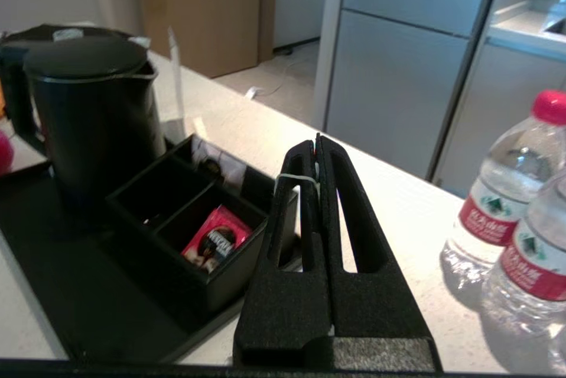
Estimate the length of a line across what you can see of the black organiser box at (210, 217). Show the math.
True span ≈ 16.7 cm
Endpoints: (140, 273), (266, 175)
Span in pixels = √((266 − 140)² + (273 − 175)²) = 160 px
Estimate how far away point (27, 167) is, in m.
0.522
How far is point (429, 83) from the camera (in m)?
1.483
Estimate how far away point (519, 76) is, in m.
1.306
